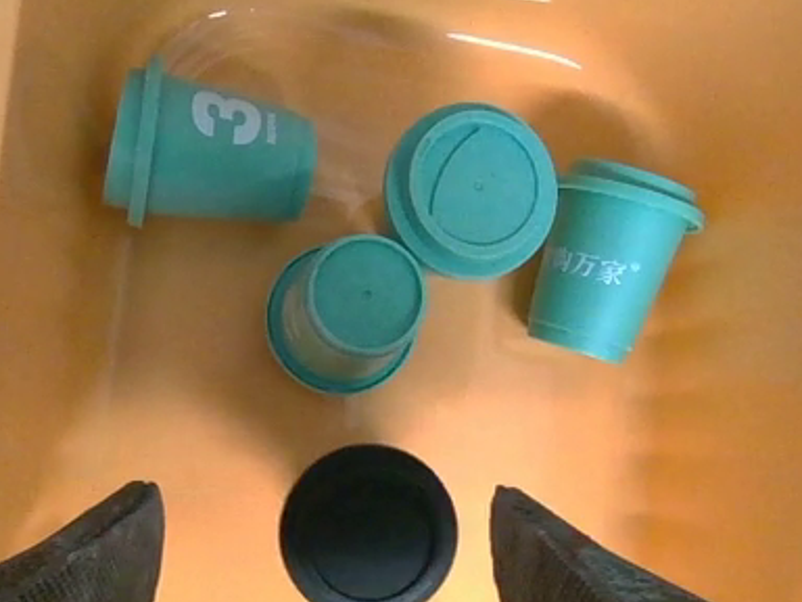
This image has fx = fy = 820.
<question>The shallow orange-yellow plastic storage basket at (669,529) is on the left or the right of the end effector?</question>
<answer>right</answer>
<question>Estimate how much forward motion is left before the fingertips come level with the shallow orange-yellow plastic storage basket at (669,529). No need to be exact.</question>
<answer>2 centimetres</answer>
